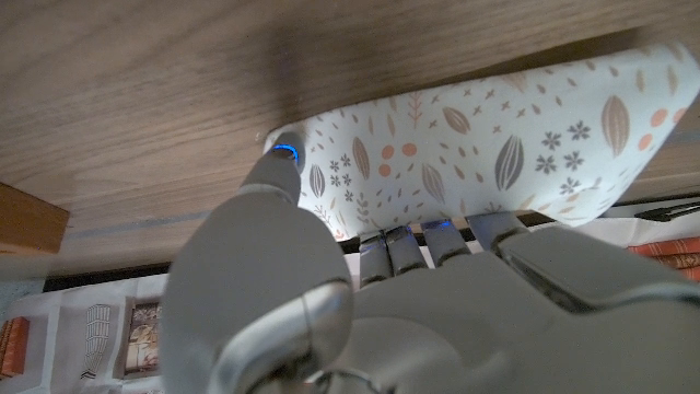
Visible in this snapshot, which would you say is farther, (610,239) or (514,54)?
(610,239)

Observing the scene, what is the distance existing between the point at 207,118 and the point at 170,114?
0.02 metres

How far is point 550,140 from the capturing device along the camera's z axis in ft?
0.33

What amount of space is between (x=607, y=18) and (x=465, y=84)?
5.6 cm

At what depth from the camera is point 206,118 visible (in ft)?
0.43

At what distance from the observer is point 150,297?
505 millimetres

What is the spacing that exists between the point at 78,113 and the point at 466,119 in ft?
0.62

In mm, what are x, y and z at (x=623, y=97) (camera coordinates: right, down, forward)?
(105, -39, 93)

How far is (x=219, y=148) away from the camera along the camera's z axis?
0.515 ft

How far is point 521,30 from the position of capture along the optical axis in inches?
3.86

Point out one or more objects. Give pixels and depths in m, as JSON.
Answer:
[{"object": "pen bag", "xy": [493, 142], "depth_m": 0.105}]

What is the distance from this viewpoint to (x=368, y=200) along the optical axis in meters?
0.12

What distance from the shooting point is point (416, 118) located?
0.11 m

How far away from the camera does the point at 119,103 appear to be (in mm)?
117

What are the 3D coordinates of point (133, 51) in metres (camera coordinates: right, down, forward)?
(-0.085, -0.057, 0.095)

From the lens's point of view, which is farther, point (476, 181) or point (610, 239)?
point (610, 239)

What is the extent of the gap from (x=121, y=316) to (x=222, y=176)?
554 mm

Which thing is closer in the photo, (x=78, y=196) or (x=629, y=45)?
(x=629, y=45)
